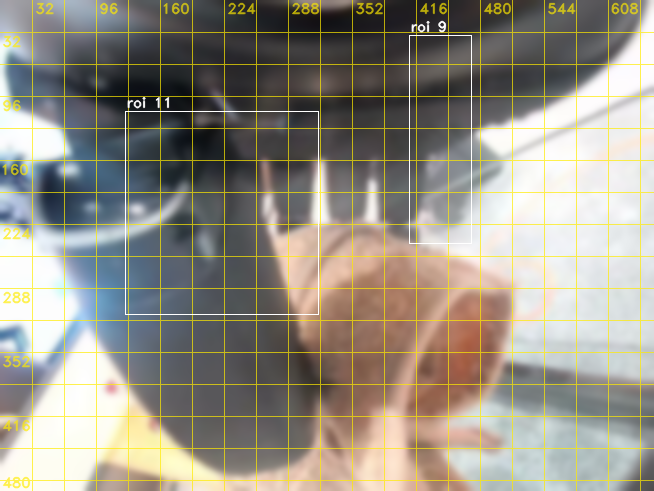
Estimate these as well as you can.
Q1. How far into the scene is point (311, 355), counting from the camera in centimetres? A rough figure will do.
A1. 8 centimeters.

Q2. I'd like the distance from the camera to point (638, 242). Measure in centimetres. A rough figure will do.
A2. 52 centimeters.

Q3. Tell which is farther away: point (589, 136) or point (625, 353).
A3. Point (589, 136).

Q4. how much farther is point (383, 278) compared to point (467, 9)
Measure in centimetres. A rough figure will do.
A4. 4 centimeters.

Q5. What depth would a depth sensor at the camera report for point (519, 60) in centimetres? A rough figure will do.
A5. 5 centimeters.

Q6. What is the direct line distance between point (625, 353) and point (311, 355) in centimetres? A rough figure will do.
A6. 54 centimeters.

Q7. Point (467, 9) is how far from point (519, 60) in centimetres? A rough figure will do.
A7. 1 centimeter.

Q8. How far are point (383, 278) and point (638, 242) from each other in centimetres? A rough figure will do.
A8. 62 centimeters.

